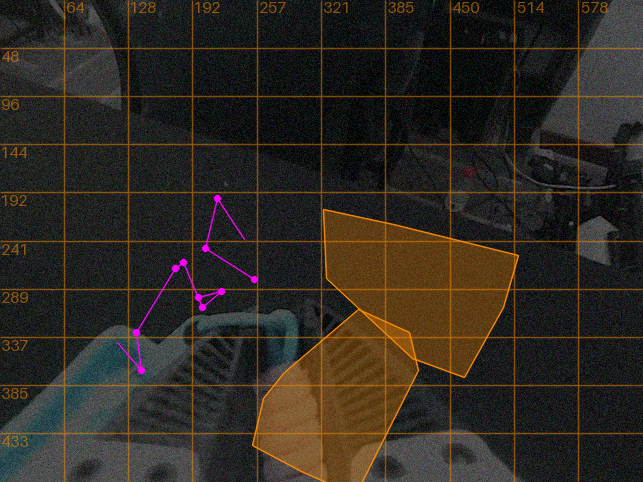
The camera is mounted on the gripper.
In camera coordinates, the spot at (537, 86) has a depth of 1.074 meters.
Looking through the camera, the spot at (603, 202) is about 0.961 meters away.
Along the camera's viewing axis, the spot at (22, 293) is 0.343 meters out.
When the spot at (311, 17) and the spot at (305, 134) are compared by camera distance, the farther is the spot at (305, 134).
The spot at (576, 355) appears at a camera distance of 0.332 meters.
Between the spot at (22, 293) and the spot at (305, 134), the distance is 0.477 meters.
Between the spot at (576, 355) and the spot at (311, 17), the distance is 0.486 meters.
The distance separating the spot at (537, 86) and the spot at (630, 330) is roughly 0.889 meters.
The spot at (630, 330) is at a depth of 0.345 meters.
